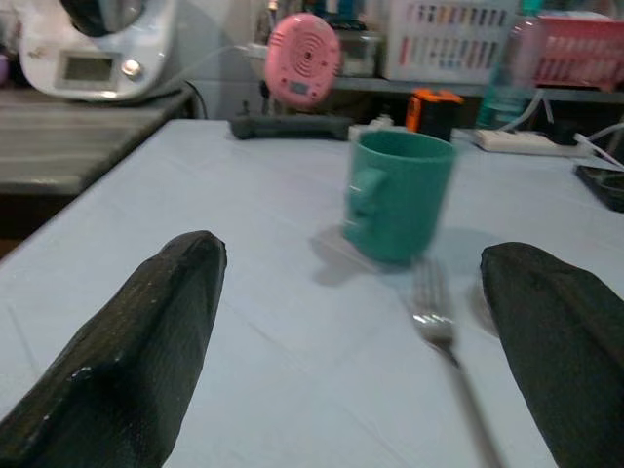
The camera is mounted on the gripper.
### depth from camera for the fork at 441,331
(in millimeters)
Around 243mm.

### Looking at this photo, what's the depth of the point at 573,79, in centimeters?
Around 73.2cm.

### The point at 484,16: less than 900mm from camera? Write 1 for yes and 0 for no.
1

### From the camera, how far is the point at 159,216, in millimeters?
Around 371mm.

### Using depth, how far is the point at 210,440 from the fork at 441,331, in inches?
Around 5.8in.

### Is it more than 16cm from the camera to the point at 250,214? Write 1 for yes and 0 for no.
1

